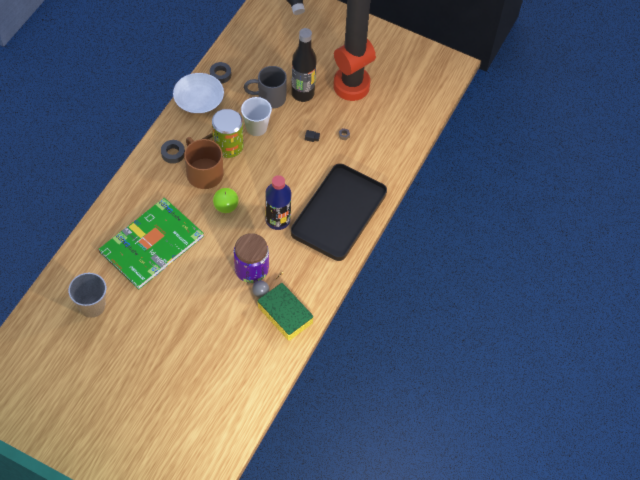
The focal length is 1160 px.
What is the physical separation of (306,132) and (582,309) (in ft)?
3.808

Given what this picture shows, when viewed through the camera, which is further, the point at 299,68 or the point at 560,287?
the point at 560,287

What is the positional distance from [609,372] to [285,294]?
49.52 inches

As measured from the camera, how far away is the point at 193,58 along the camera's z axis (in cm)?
396.4

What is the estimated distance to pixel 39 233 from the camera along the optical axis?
358.6 centimetres

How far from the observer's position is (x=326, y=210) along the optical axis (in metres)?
2.784

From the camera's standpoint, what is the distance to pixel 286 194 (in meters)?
2.651

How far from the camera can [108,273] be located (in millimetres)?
2676

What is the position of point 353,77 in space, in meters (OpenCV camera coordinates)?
(0.084, -0.409, 2.905)

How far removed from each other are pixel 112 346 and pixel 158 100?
1.467 metres

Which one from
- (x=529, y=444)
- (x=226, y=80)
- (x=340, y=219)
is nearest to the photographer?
(x=340, y=219)

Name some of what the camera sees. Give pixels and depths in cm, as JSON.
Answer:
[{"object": "bottle", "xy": [303, 68], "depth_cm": 283.6}]

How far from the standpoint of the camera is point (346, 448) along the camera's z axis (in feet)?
10.726

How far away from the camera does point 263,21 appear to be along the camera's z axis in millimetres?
3083

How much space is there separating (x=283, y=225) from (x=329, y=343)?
78.1 centimetres

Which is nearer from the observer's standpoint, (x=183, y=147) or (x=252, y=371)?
(x=252, y=371)

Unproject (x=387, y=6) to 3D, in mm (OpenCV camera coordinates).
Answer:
(231, -801, 3961)

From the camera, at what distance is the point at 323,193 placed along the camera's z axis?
9.215 feet
